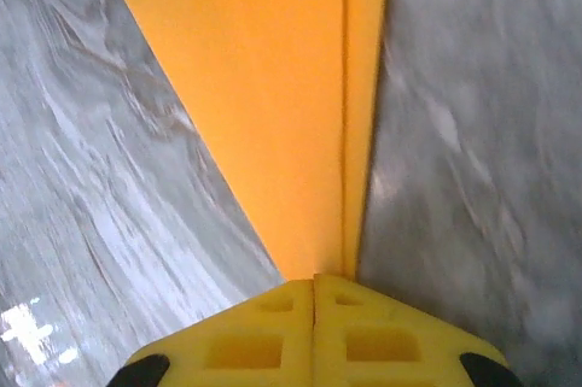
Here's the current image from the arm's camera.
Input: how far forward must the claw go to be level with the paper at (284, 76)
Measure in centimetres. Number only.
Output: 1.3
Input: Which horizontal and vertical shift centers the end effector on the paper at (284, 76) (centimetres)? Number only. Count right and down as positive.
Output: [-0.6, -4.3]
